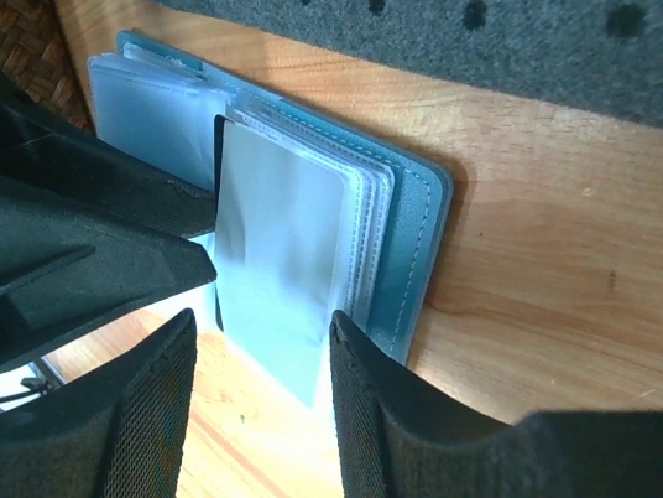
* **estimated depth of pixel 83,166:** 0.174 meters
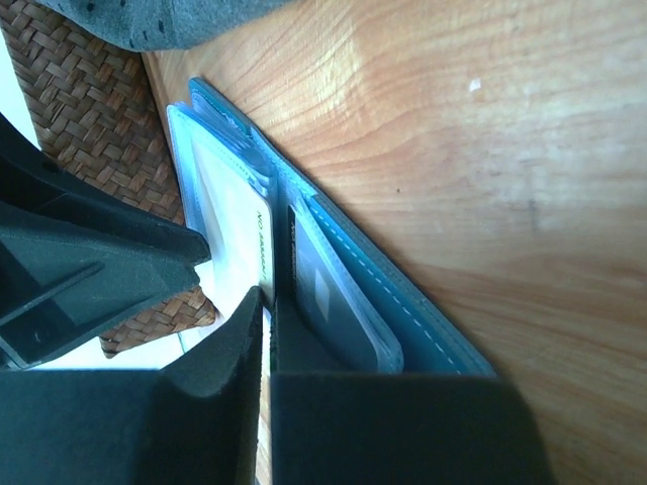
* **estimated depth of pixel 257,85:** 0.124 meters
